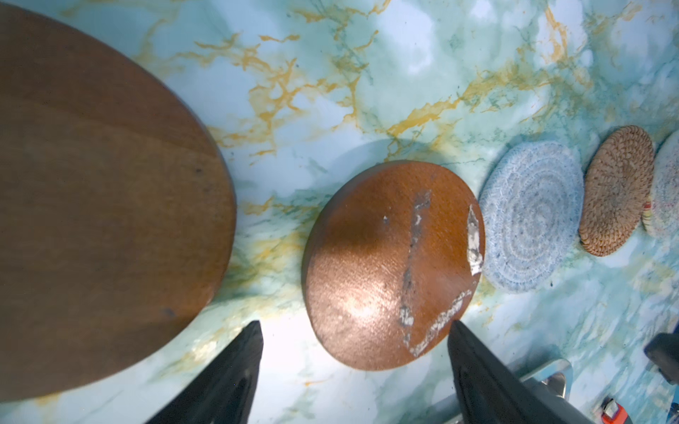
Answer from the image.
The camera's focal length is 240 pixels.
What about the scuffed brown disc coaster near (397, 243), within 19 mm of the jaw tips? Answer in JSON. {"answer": false}
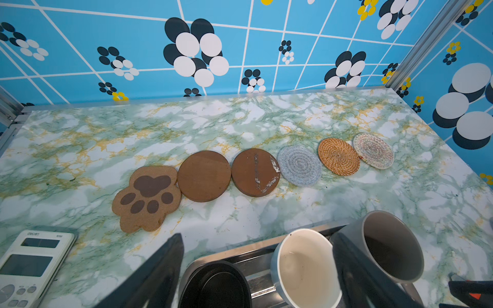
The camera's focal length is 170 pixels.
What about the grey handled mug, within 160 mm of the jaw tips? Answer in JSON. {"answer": false}
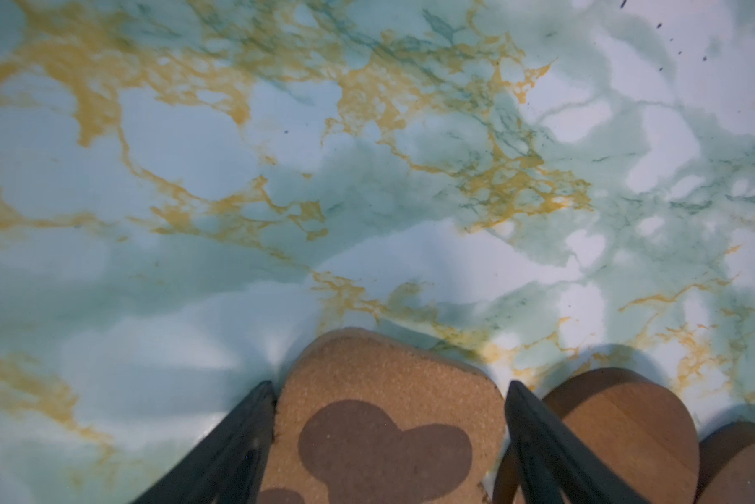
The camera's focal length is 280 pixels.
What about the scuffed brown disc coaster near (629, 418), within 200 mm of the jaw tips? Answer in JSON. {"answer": true}
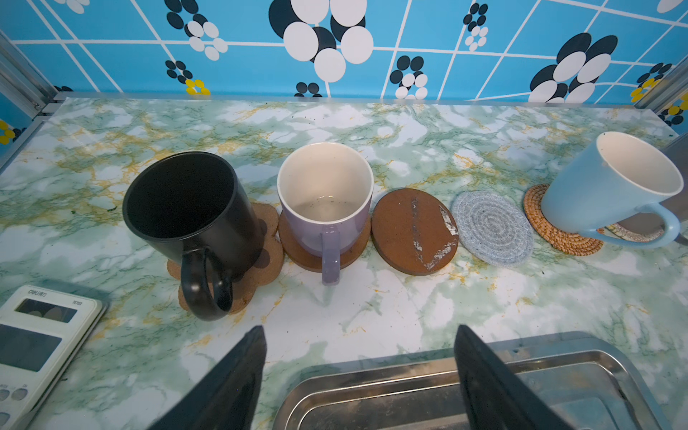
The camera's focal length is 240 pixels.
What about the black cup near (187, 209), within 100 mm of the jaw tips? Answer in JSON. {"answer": false}
